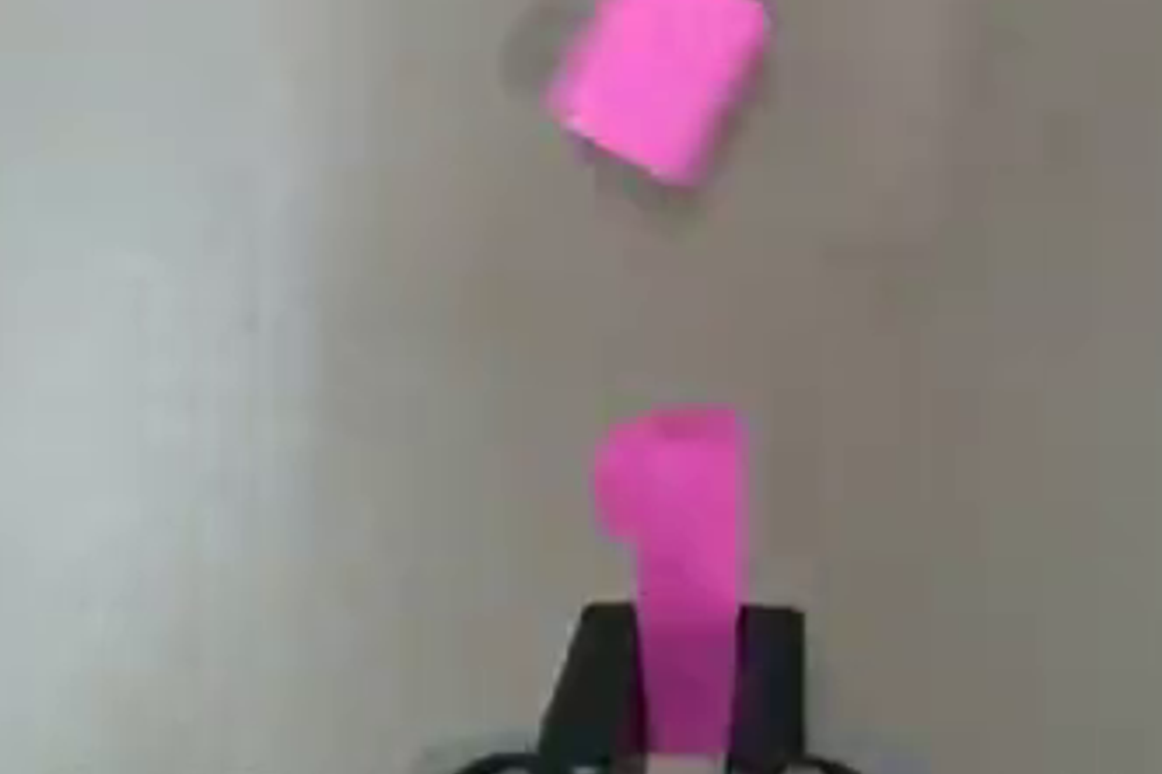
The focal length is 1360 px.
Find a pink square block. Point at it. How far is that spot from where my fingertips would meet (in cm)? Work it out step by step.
Where the fingertips would meet: at (697, 681), depth ≈ 15.6 cm
Pink square block: at (659, 64), depth ≈ 21.9 cm
Forward = object depth − fingertip depth = 21.9 − 15.6 = 6.3 cm
Right of the fingertips ≈ -0.9 cm
Down from the fingertips ≈ -7.9 cm
Total distance = √(forward² + right² + down²) = √(6.3² + (-0.9)² + (-7.9)²) = 10.1 cm
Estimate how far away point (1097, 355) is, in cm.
24.4
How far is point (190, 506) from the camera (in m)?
0.24
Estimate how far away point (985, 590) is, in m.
0.25
